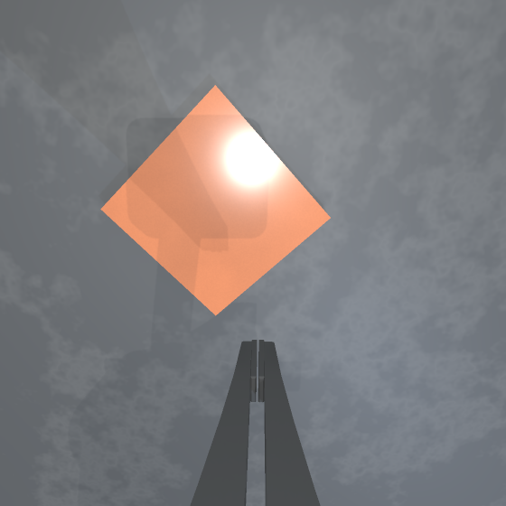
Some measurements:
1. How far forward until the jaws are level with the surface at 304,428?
4.6 centimetres
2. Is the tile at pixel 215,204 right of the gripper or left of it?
Left
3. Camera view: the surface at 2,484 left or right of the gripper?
Left
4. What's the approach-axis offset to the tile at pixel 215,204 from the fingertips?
4.5 centimetres
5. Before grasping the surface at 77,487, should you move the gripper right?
No
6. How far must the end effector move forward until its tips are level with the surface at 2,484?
4.3 centimetres
